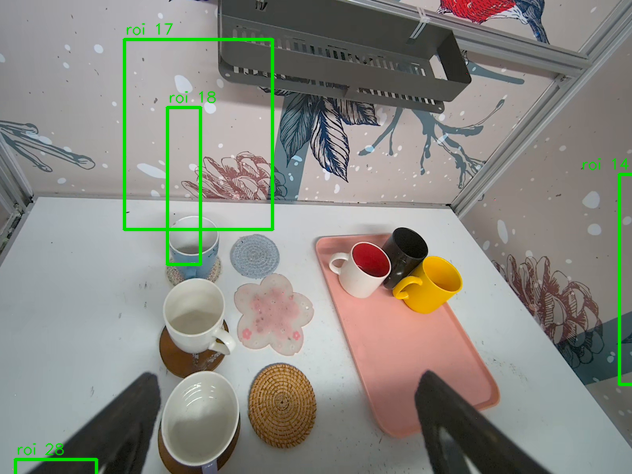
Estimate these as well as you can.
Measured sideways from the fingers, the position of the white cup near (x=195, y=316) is 14 centimetres left.
